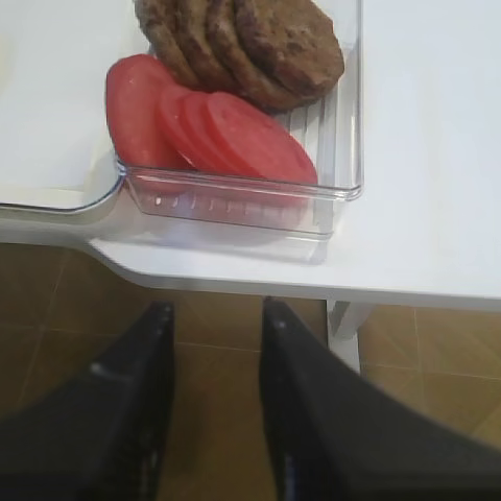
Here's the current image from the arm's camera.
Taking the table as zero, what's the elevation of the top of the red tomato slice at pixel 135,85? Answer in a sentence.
The top of the red tomato slice at pixel 135,85 is 2.8 inches above the table.
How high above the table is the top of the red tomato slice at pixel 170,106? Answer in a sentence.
The top of the red tomato slice at pixel 170,106 is 2.3 inches above the table.
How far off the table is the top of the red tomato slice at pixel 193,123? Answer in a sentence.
The top of the red tomato slice at pixel 193,123 is 2.3 inches above the table.
